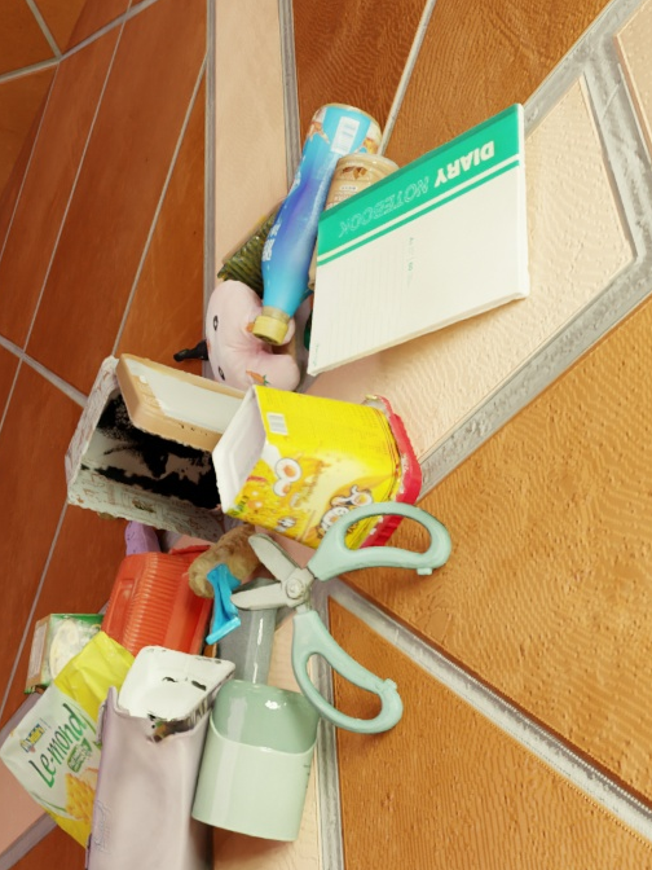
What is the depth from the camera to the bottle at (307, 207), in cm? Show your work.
Edge pixels: (357, 108), (252, 333)
Physical span across the line of sight ≈ 22.4 cm
Apparent span = √((357 - 252)² + (333 - 108)²) = 248 px
Focal length ≈ 1190 px
Depth = focal length · physical span / apparent span = 1190 · 22.4 / 248 = 107.5 cm
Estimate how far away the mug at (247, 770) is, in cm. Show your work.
Edge pixels: (271, 686), (242, 834)
Physical span across the line of sight ≈ 11.6 cm
Apparent span = √((271 - 242)² + (834 - 686)²) = 151 px
Depth = focal length · physical span / apparent span = 1190 · 11.6 / 151 = 91.4 cm
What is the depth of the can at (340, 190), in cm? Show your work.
Edge pixels: (395, 163), (310, 284)
Physical span across the line of sight ≈ 12.6 cm
Apparent span = √((395 - 310)² + (284 - 163)²) = 148 px
Depth = focal length · physical span / apparent span = 1190 · 12.6 / 148 = 101.3 cm
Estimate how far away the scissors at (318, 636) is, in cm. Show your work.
Edge pixels: (367, 503), (367, 735)
Physical span across the line of sight ≈ 16.1 cm
Apparent span = 735 - 503 = 232 px
Depth = focal length · physical span / apparent span = 1190 · 16.1 / 232 = 82.6 cm
